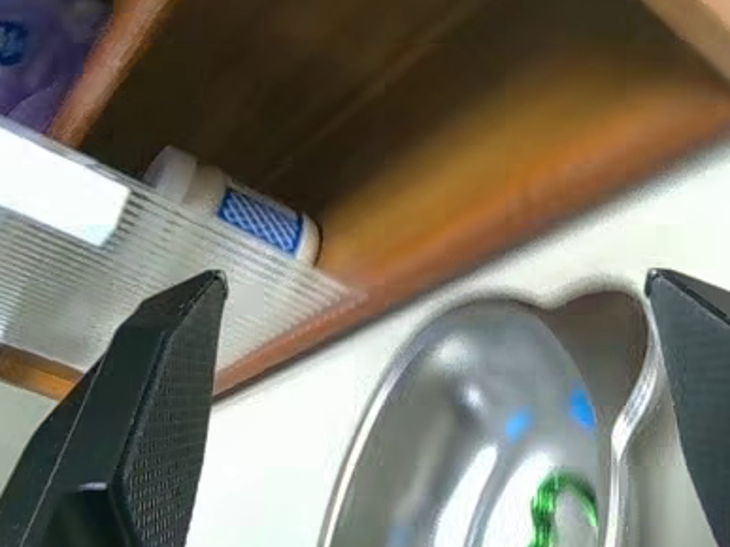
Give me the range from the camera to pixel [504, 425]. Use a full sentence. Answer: In this image, the depth of pixel [504, 425] is roughly 26.1 centimeters.
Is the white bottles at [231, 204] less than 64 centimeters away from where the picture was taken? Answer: Yes.
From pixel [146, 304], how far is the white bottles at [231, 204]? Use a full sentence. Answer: A straight line from pixel [146, 304] to the white bottles at [231, 204] would be 35.7 centimeters long.
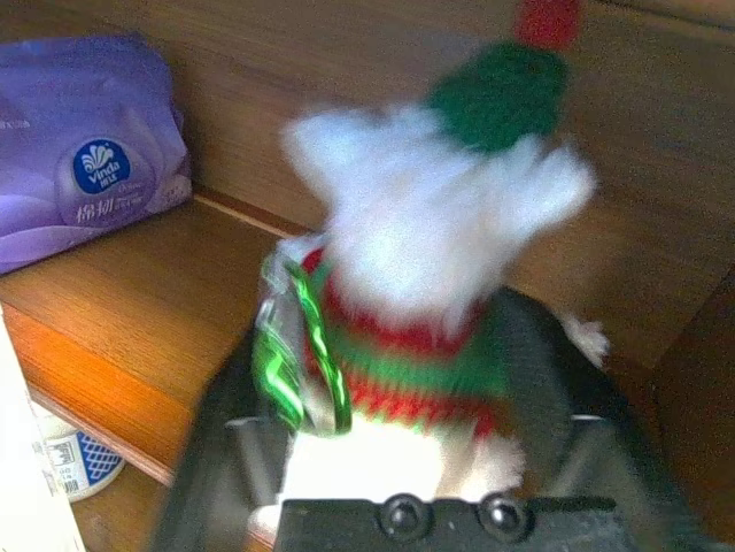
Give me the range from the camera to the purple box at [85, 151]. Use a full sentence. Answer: In this image, the depth of the purple box at [85, 151] is roughly 23.3 centimeters.
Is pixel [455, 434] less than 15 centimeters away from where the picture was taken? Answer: Yes.
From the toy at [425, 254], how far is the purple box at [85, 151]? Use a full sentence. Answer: A straight line from the toy at [425, 254] to the purple box at [85, 151] would be 21.7 centimeters long.
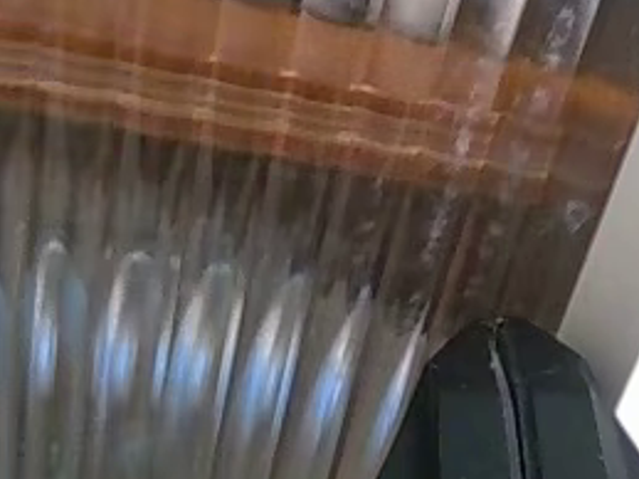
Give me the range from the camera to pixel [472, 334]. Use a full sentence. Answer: In this image, the depth of pixel [472, 334] is roughly 9.0 centimeters.
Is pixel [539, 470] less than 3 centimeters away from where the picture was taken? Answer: No.
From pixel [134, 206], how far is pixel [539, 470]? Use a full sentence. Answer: A straight line from pixel [134, 206] to pixel [539, 470] would be 5.3 centimeters long.
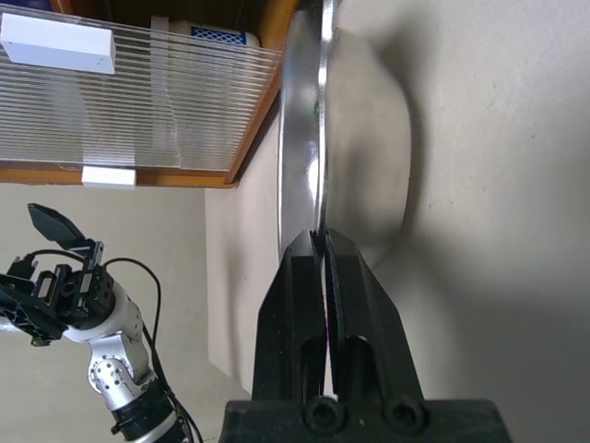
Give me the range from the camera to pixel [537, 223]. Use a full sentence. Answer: In this image, the depth of pixel [537, 223] is roughly 10.3 centimeters.
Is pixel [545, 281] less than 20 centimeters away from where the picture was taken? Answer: Yes.
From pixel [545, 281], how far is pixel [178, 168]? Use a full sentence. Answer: A straight line from pixel [545, 281] to pixel [178, 168] would be 40.4 centimeters long.
